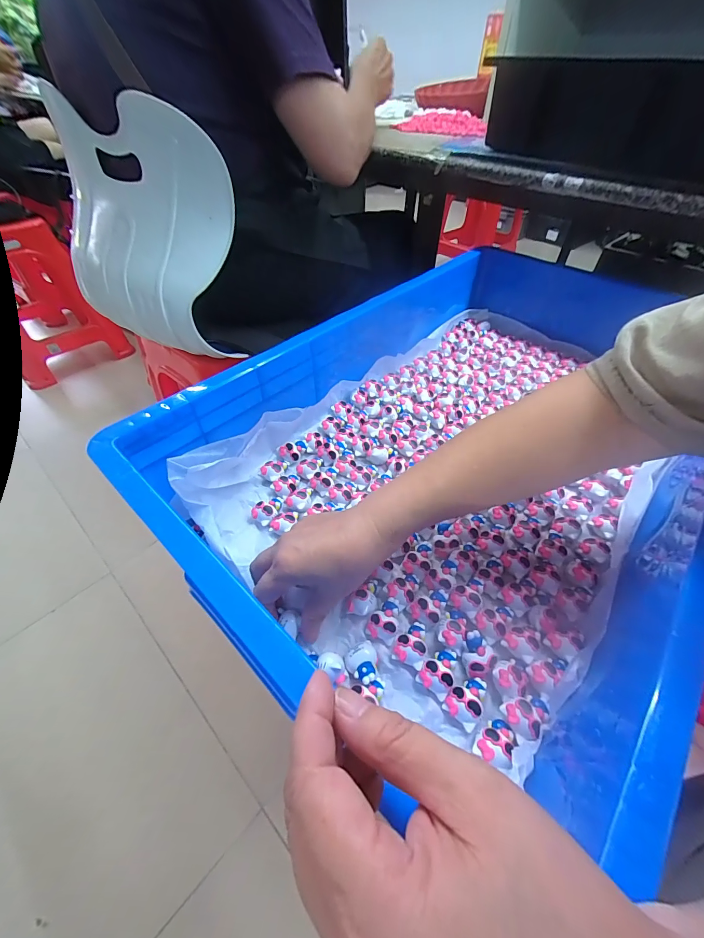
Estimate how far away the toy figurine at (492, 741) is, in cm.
24.5
